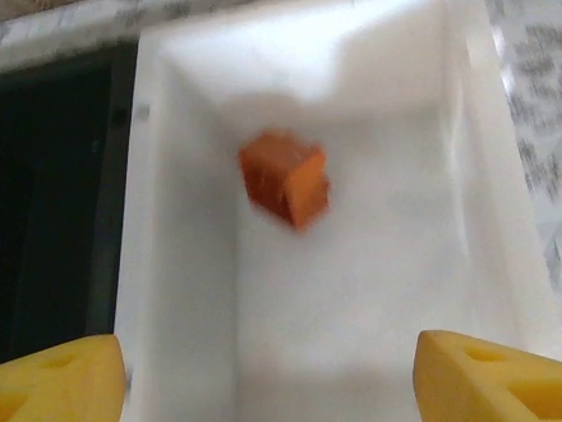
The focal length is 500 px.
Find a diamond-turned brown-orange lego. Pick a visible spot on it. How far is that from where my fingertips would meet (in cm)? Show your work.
Where the fingertips would meet: pixel (269, 358), depth ≈ 9.3 cm
Diamond-turned brown-orange lego: pixel (282, 169), depth ≈ 19.4 cm
Forward = object depth - fingertip depth = 19.4 - 9.3 = 10.1 cm
Right of the fingertips ≈ 0.6 cm
Down from the fingertips ≈ -3.5 cm
Straight-line distance = √(forward² + right² + down²) = √(10.1² + 0.6² + (-3.5)²) = 10.7 cm
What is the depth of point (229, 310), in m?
0.21
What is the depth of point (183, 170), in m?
0.18
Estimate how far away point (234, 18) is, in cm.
18.0
